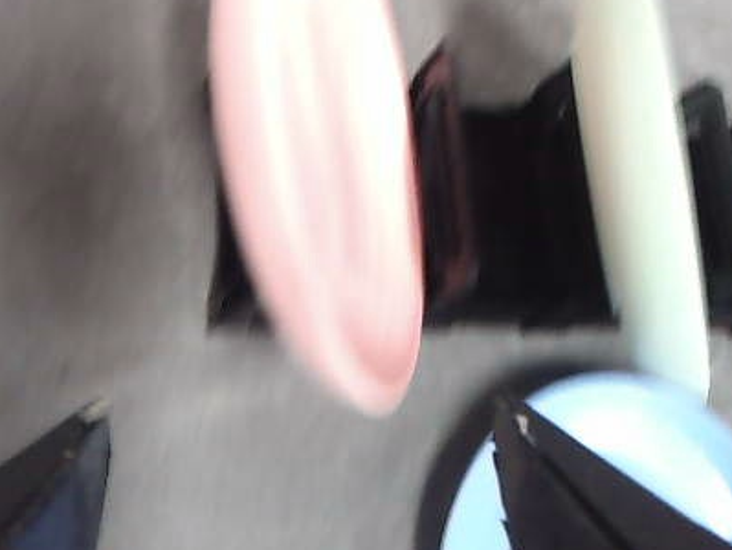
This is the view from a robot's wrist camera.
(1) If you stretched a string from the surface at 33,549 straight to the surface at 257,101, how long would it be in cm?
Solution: 15.5 centimeters
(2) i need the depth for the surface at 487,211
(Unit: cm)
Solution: 41.5 centimeters
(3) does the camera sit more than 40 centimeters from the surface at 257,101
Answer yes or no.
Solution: no
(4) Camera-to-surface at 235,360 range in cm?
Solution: 36.4 centimeters
